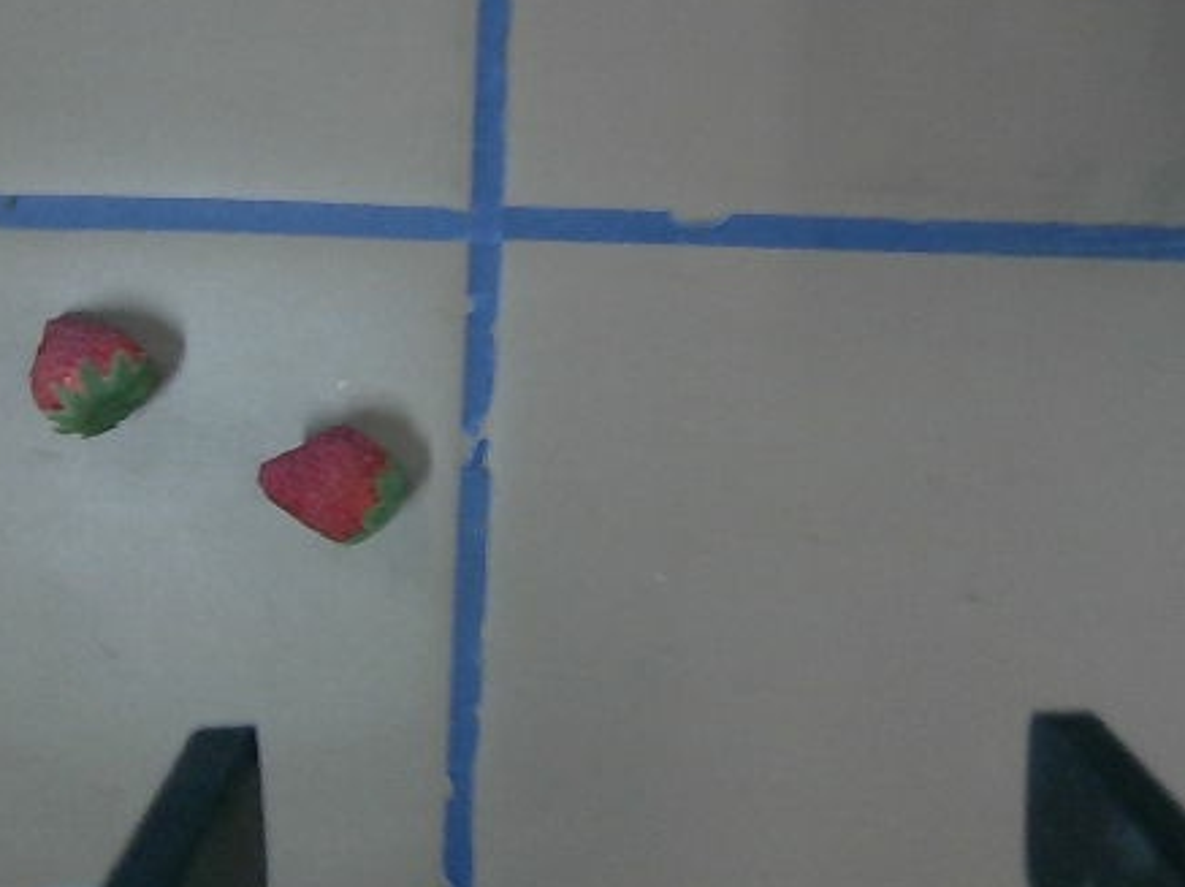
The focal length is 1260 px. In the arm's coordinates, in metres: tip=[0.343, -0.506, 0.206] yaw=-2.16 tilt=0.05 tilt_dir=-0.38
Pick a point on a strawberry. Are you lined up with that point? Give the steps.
Strawberry: at (93, 372)
Spot straight below the gripper: (597, 448)
Offset right in the picture ≈ -0.139 m
Offset up in the picture ≈ 0.028 m
Picture right, in the arm's axes = (cos(yaw), sin(yaw)) = (cos(-2.16), sin(-2.16)) = (-0.556, -0.831)
Picture up, in the arm's axes = (-sin(yaw), cos(yaw)) = (0.831, -0.556)
Move = offset right × picture right + offset up × picture up = -0.139 × (-0.556, -0.831) + 0.028 × (0.831, -0.556) = (0.101, 0.100) m
New position = tip + move = (0.343, -0.506) + (0.101, 0.100) = (0.444, -0.406) m
Distance to move = √(0.101² + 0.100²) = 0.142 m
Lined up (within 0.02 m)? 0.142 ≥ 0.02, so no
